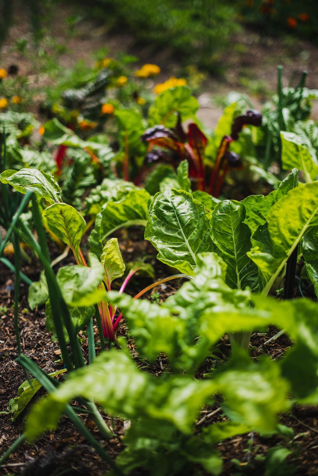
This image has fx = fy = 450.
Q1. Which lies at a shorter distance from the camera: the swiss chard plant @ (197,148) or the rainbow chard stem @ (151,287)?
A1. rainbow chard stem

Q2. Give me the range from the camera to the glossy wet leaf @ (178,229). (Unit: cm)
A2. 76

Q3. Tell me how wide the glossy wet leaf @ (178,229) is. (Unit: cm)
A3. 11

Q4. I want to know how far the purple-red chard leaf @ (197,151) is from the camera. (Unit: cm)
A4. 108

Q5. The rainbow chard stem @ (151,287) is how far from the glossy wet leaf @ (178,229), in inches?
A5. 4

